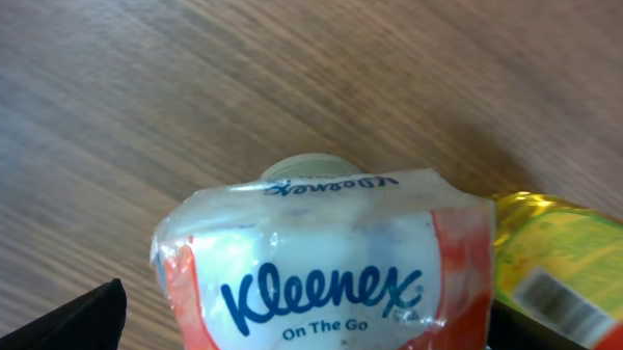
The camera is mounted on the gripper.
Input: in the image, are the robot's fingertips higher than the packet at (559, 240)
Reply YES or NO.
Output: NO
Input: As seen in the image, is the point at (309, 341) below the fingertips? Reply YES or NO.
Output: YES
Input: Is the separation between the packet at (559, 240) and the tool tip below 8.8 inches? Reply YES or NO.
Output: YES
